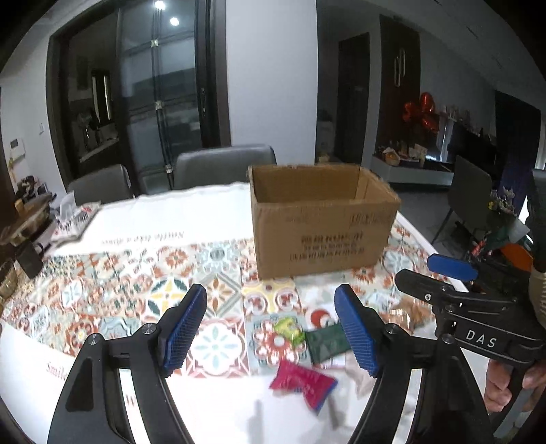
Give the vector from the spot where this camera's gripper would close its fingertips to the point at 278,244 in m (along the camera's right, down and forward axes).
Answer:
(0.013, -0.018, 0.178)

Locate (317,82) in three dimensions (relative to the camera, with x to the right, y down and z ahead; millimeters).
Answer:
(318, -1002, 1122)

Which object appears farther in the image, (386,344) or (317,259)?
(317,259)

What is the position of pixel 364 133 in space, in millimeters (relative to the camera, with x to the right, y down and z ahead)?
(1273, -1336, 2407)

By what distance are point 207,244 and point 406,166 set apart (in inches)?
96.70

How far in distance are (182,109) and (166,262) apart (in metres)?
1.275

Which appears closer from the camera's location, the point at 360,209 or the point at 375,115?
the point at 360,209

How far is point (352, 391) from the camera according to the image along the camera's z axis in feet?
0.653

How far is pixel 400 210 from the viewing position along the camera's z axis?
1.936 meters

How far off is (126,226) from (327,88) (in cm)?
364.2

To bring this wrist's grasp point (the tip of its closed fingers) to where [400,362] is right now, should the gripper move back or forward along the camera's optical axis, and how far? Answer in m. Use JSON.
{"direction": "back", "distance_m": 0.076}

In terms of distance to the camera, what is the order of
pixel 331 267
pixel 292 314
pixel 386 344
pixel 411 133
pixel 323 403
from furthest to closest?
1. pixel 411 133
2. pixel 331 267
3. pixel 292 314
4. pixel 323 403
5. pixel 386 344

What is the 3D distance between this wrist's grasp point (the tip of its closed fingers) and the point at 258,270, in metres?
0.218

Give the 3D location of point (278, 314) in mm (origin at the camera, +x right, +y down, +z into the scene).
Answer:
(13, 126, 306)

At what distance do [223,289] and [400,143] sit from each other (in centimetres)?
277.1

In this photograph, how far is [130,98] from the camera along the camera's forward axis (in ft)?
3.374

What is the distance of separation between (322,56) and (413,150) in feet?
6.971

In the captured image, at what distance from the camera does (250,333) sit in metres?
0.279

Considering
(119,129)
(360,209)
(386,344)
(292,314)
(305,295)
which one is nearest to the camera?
(386,344)

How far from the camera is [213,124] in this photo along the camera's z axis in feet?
4.196

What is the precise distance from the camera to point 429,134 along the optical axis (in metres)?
1.957

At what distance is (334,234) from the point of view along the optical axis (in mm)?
307

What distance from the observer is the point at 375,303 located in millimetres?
307

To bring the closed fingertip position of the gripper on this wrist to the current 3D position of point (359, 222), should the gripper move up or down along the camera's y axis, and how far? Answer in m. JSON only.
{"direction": "up", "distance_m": 0.050}

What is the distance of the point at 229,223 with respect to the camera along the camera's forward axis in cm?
50.3

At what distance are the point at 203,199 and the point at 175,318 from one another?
57.1 centimetres
